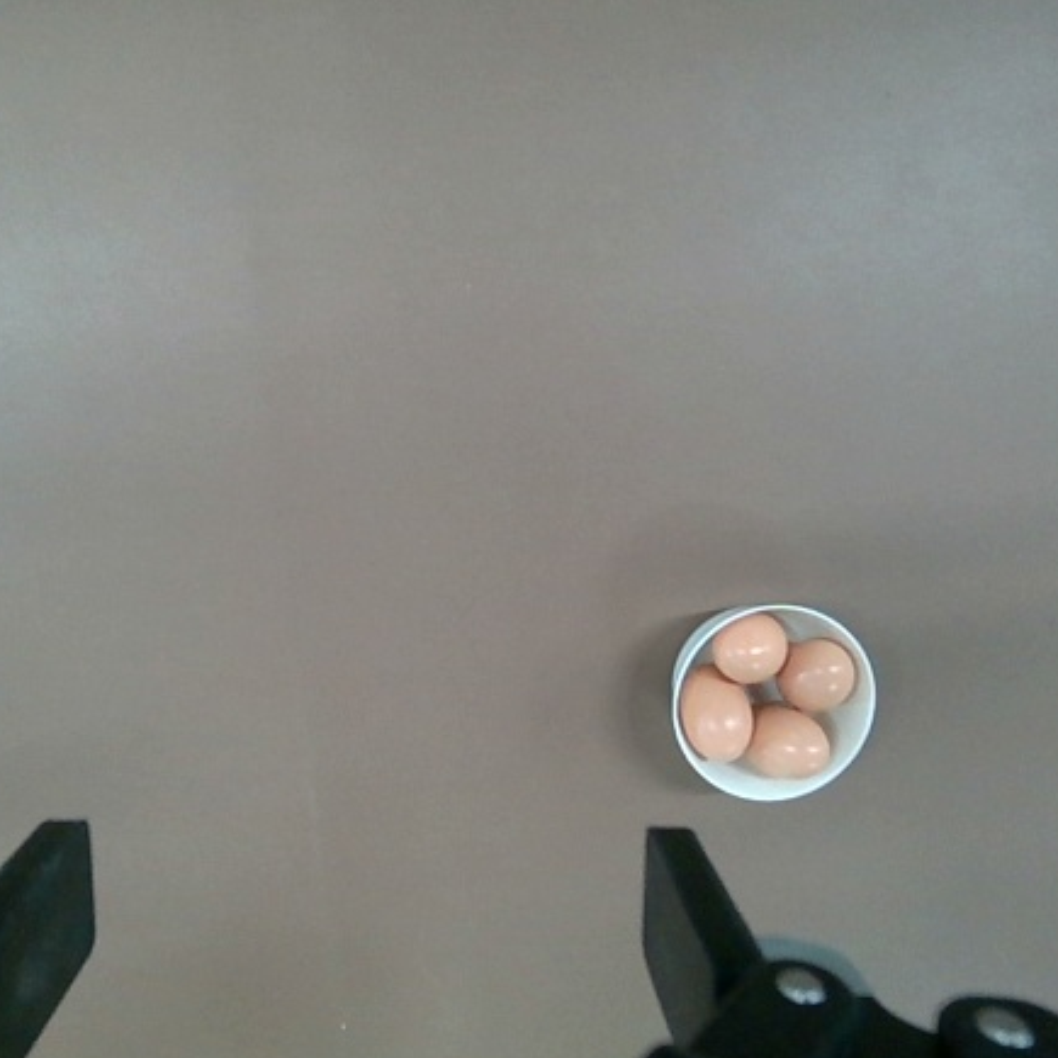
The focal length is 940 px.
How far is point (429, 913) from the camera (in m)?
0.60
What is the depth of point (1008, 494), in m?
0.57
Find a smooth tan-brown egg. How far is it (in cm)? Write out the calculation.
Position in the image: (786, 745)
Endpoints: (752, 733), (828, 758)
Size in the image = sqrt((828 - 752)^2 + (758 - 733)^2) = 80 px
True size ≈ 4.4 cm
Depth = focal length * true size / size in the image = 940 * 4.4 / 80 = 51.7 cm
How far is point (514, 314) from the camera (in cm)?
55.2
